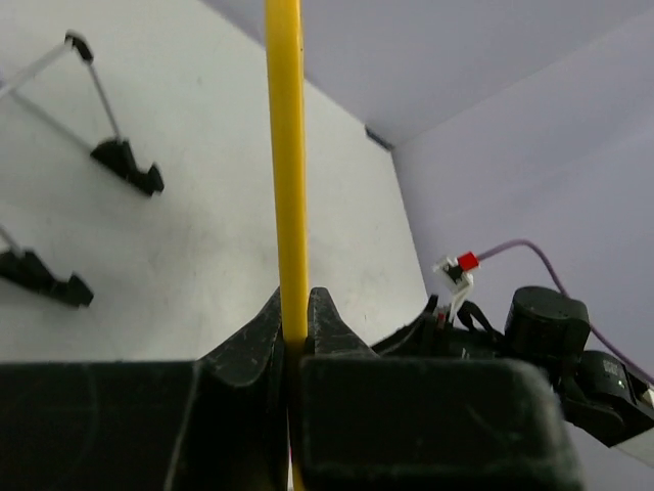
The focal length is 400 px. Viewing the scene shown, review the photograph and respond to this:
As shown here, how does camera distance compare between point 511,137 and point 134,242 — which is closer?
point 134,242

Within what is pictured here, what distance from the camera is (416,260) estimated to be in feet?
3.09

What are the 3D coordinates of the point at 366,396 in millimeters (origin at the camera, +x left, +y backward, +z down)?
(-4, -33, 12)

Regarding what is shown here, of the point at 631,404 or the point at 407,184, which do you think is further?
the point at 407,184

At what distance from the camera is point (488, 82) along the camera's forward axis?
36.02 inches

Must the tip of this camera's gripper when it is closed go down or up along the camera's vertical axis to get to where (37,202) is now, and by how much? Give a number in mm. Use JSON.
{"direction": "up", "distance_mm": 58}

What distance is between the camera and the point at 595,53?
0.83 meters

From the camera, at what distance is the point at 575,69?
85.3 cm

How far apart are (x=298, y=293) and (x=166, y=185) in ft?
1.35

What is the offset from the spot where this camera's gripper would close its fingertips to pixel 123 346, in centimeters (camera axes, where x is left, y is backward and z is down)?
(17.1, -20.9, 7.0)

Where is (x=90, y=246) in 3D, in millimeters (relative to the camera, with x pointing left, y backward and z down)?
(210, -365, -3)

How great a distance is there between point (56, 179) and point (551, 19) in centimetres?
89.1

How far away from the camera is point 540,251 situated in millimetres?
819

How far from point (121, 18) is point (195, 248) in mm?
300

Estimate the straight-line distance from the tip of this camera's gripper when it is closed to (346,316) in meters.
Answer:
0.50

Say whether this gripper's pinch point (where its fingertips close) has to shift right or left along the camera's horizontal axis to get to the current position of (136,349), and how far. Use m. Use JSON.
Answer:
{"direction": "left", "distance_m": 0.163}

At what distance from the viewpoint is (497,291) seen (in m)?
0.87

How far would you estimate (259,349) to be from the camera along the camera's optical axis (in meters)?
0.09

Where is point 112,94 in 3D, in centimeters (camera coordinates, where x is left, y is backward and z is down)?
(22.9, -44.1, -17.2)

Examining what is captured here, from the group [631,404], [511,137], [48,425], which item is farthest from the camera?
[511,137]

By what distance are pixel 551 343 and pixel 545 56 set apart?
74.7 cm

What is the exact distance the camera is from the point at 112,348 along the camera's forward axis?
350mm

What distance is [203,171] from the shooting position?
0.51m

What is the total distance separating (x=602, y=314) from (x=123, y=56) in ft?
2.90

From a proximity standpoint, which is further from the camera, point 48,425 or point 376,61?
point 376,61

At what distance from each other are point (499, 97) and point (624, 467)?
2.585 feet

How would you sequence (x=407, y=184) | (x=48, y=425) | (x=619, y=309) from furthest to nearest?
(x=407, y=184), (x=619, y=309), (x=48, y=425)
